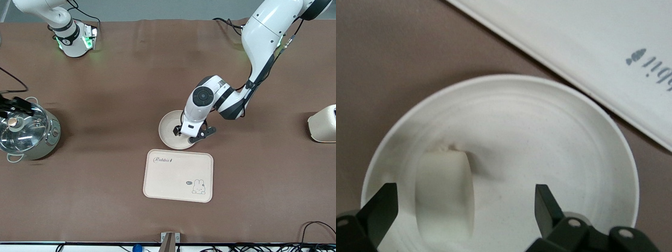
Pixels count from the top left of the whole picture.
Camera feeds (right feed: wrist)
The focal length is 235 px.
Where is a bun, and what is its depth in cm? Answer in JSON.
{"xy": [444, 197], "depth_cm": 14.6}
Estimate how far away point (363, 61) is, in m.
0.163
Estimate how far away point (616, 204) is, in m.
0.182
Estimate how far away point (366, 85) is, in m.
0.166
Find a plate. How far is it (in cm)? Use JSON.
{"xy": [550, 137], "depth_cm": 17.9}
